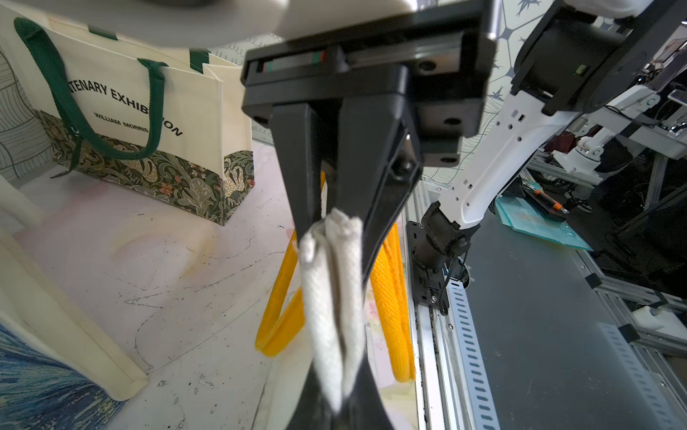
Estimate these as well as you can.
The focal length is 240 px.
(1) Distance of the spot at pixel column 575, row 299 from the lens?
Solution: Roughly 569 millimetres
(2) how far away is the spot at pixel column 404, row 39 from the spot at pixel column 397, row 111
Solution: Roughly 26 millimetres
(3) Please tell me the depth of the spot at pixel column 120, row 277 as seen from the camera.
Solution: Roughly 355 millimetres
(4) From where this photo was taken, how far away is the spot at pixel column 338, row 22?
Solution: Roughly 86 millimetres
